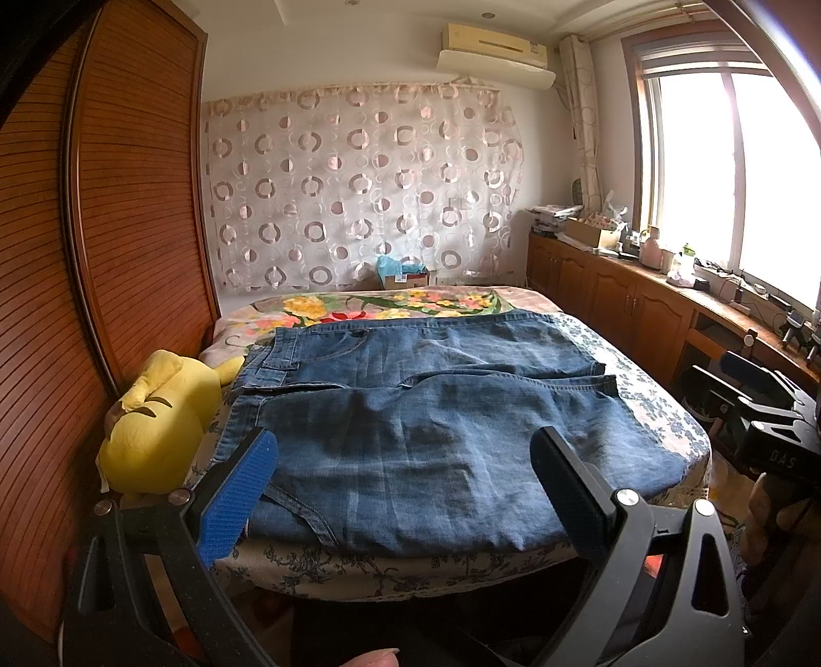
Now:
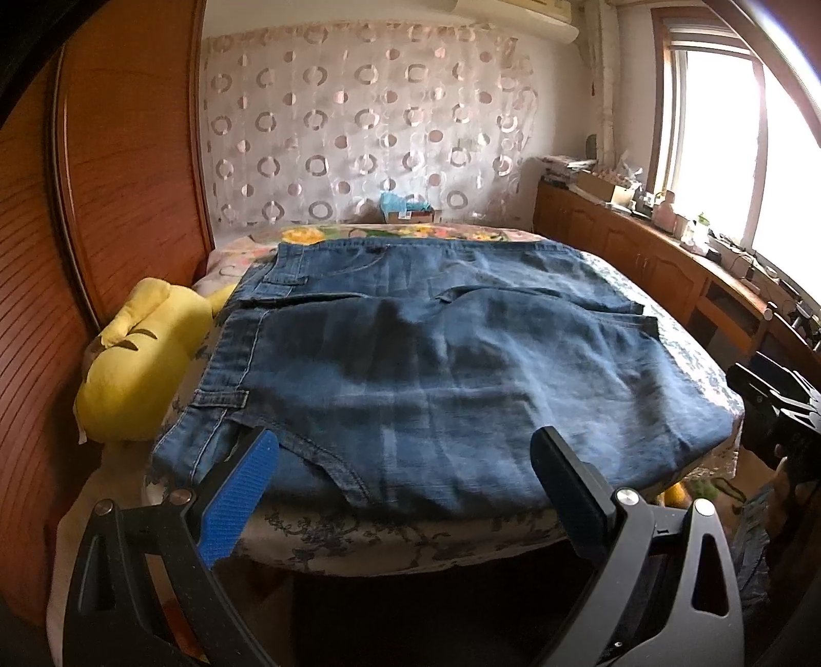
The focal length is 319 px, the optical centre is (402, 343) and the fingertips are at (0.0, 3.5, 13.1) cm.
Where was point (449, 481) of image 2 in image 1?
[393, 530]
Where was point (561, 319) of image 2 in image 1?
[511, 394]
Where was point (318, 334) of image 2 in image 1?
[304, 418]
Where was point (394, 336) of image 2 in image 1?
[362, 420]
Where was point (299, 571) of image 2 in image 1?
[289, 593]
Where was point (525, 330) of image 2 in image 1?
[475, 407]
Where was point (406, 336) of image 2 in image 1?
[370, 420]
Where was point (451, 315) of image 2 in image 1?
[407, 401]
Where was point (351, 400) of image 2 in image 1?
[327, 471]
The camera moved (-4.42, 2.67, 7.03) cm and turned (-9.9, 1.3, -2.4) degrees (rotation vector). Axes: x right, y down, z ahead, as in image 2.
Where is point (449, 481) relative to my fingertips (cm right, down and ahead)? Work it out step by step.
Match in image 1: (393, 530)
Lens distortion: too large to triangulate
Estimated depth ~ 17.0 cm
Right of the camera ~ 2.7 cm
Down from the camera ~ 7.9 cm
Offset = (right, down, depth) - fingertips = (2.7, 7.9, 17.0) - (0.0, 3.5, 13.1) = (2.7, 4.4, 3.9) cm
Between the fingers? no
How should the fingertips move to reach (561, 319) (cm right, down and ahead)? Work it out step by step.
Match in image 1: (511, 394)
Lens distortion: too large to triangulate
Estimated depth ~ 29.9 cm
Right of the camera ~ 16.4 cm
Down from the camera ~ -2.5 cm
Offset = (right, down, depth) - fingertips = (16.4, -2.5, 29.9) - (0.0, 3.5, 13.1) = (16.4, -6.0, 16.8) cm
Between the fingers? no
